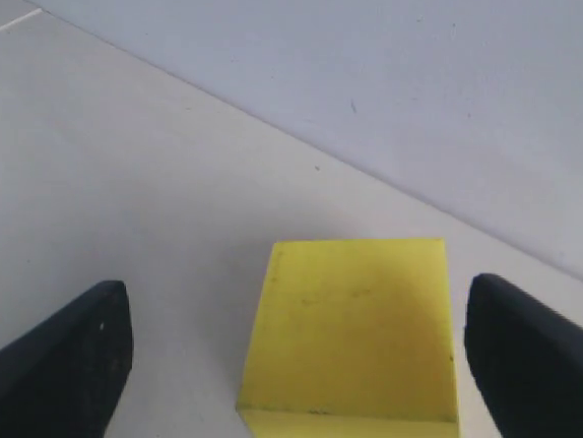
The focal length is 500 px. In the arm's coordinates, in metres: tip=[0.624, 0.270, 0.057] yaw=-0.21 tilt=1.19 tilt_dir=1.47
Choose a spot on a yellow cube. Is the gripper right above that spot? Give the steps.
Yellow cube: pixel (349, 331)
Spot straight below the gripper: (318, 358)
Offset right in the picture ≈ 0.010 m
Offset up in the picture ≈ 0.007 m
Picture right, in the arm's axes = (cos(yaw), sin(yaw)) = (cos(-0.21), sin(-0.21)) = (0.978, -0.208)
Picture up, in the arm's axes = (-sin(yaw), cos(yaw)) = (0.208, 0.978)
Move = offset right × picture right + offset up × picture up = 0.010 × (0.978, -0.208) + 0.007 × (0.208, 0.978) = (0.011, 0.005) m
New position = tip + move = (0.624, 0.270) + (0.011, 0.005) = (0.635, 0.275) m
Length of the move = √(0.011² + 0.005²) = 0.012 m
Lined up (within 0.02 m)? 0.012 < 0.02, so yes
